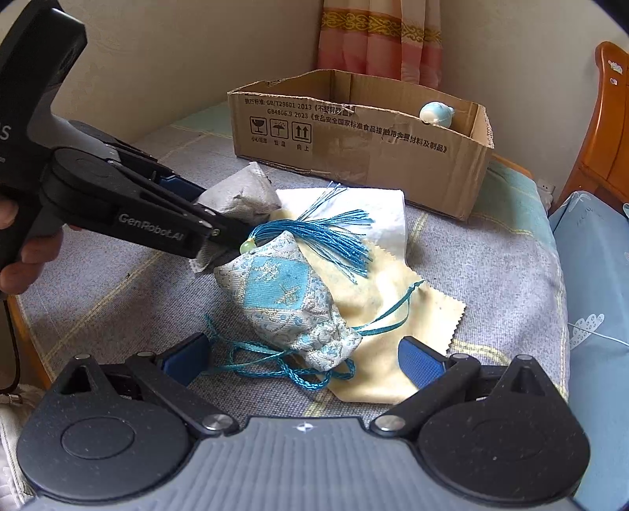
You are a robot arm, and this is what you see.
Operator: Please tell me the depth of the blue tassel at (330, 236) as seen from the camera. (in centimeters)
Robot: roughly 19.1cm
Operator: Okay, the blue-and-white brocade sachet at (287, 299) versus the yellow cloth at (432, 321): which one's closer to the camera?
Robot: the blue-and-white brocade sachet
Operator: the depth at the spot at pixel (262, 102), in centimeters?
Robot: roughly 24.6cm
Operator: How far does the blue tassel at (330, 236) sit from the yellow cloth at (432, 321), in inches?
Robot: roughly 3.4in
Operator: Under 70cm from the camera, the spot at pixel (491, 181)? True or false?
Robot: true
